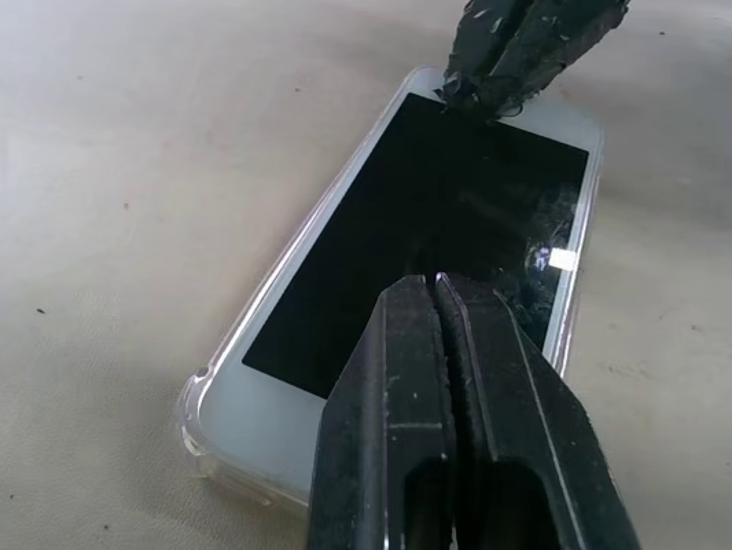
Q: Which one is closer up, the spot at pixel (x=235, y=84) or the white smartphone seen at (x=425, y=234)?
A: The white smartphone seen at (x=425, y=234) is nearer the lens.
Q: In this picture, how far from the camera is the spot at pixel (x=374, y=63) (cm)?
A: 17.4 cm or so.
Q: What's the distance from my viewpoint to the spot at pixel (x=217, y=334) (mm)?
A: About 107 mm.
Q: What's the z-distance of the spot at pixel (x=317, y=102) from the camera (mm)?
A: 159 mm.
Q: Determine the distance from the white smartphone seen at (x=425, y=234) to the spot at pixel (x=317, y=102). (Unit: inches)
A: They're about 2.4 in apart.
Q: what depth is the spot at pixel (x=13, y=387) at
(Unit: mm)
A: 98 mm.
